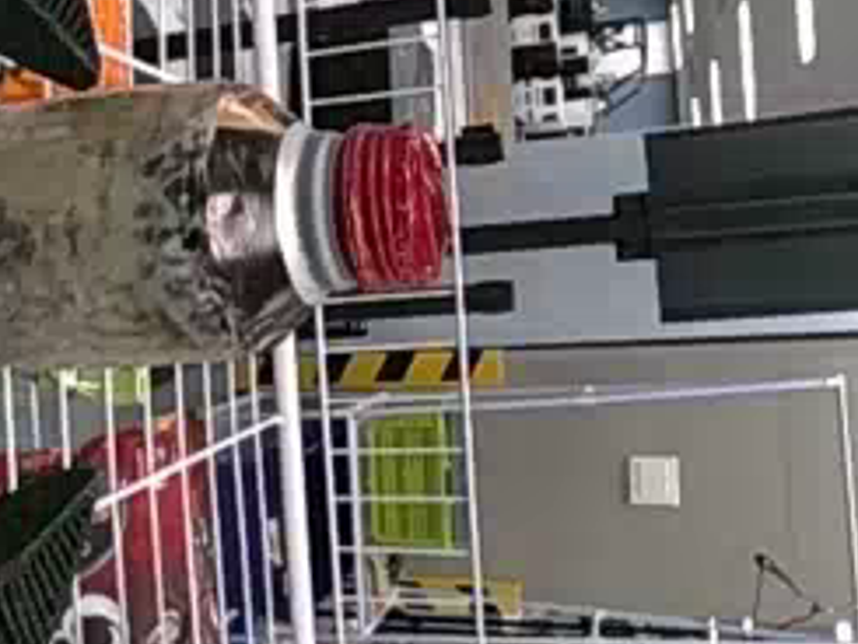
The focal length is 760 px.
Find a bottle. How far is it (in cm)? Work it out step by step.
Position in the image: (78, 232)
Edges: (143, 85), (159, 361)
Size in pixels = √((159 - 143)² + (361 - 85)²) = 276 px
Actual size ≈ 6.2 cm
Distance from the camera = focal length · actual size / size in pixels = 760 · 6.2 / 276 = 17.1 cm
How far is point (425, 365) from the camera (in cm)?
207.3
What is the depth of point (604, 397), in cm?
169.3
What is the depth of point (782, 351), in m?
1.881
